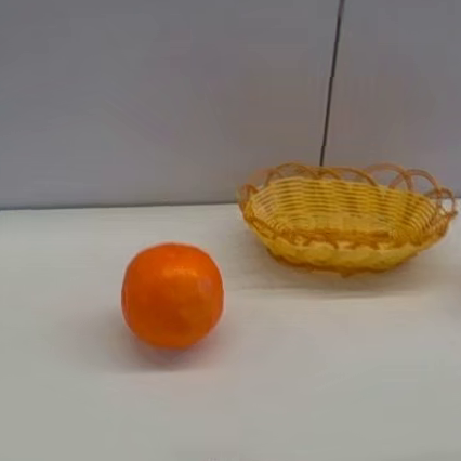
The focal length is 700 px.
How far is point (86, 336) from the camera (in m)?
0.55
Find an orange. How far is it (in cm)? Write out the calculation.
Pixel: (173, 293)
Opposite edges: (172, 242), (172, 350)
Size in pixels = 350 - 242 = 108 px
True size ≈ 7.8 cm
Depth = focal length × true size / size in pixels = 700 × 7.8 / 108 = 50.6 cm
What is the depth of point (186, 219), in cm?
67.0
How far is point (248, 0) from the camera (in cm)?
56.4
